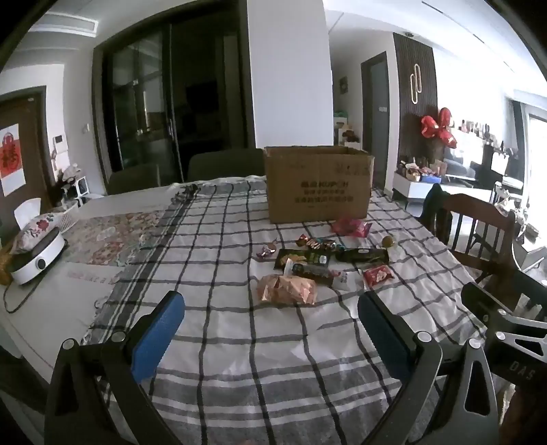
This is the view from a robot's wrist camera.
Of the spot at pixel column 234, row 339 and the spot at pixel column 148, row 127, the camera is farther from the spot at pixel column 148, row 127.
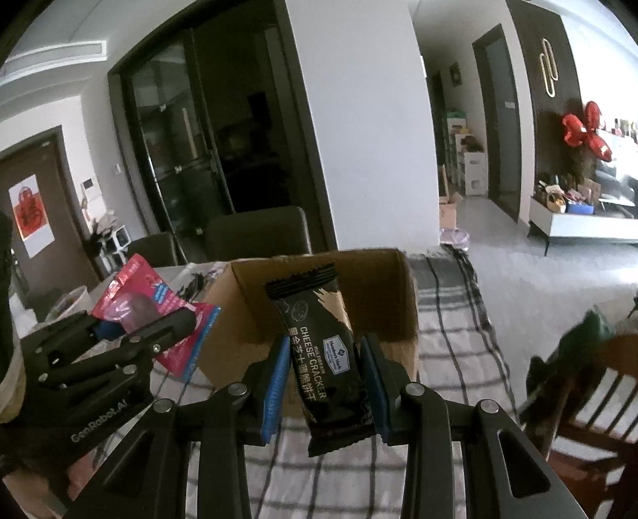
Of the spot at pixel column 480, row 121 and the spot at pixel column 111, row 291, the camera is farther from the spot at pixel column 480, row 121.
